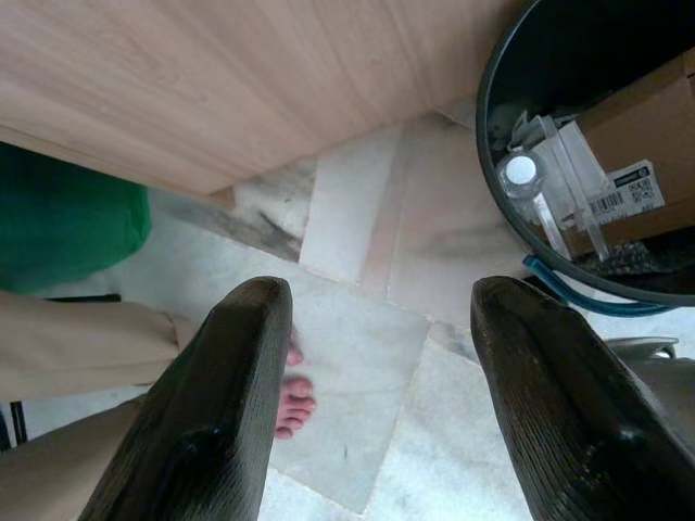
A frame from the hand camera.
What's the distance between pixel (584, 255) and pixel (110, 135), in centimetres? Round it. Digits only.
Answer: 50
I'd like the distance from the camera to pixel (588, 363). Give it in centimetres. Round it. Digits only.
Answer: 6
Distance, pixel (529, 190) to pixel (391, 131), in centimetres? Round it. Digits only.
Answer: 28
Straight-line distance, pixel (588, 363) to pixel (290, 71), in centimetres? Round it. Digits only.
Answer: 39
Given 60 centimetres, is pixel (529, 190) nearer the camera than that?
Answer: Yep
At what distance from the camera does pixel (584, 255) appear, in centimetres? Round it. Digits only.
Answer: 48
